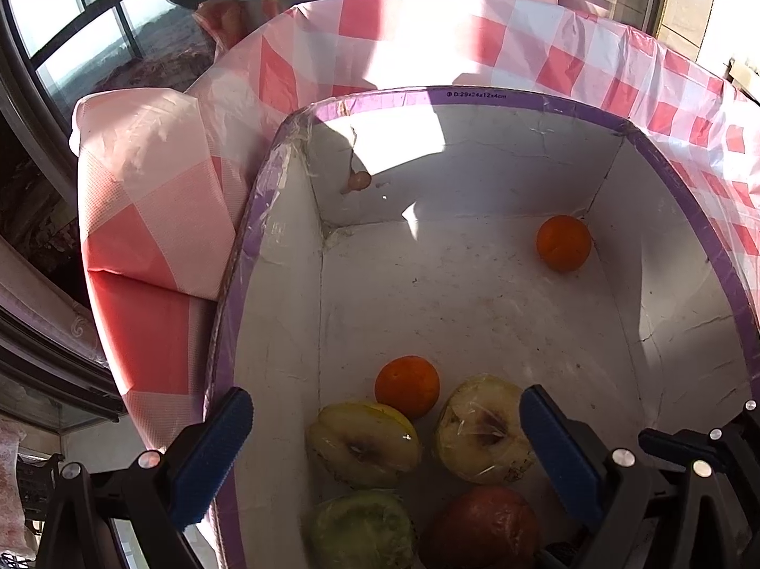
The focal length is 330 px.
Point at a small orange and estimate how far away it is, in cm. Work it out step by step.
Position in the image: (407, 386)
Opposite edges: (381, 369), (437, 400)
Span in pixels = √((437 − 381)² + (400 − 369)²) = 64 px
Physical span ≈ 3.9 cm
Distance from the camera = focal length × physical span ÷ span in pixels = 330 × 3.9 ÷ 64 = 20.1 cm
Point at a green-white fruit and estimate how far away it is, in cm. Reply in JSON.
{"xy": [362, 534], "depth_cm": 14.2}
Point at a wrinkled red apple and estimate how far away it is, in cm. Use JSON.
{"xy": [482, 537], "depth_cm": 12.1}
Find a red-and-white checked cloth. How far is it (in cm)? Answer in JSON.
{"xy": [538, 57], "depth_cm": 26.6}
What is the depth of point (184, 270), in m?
0.099
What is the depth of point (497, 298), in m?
0.237
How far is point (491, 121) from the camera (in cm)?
19.5
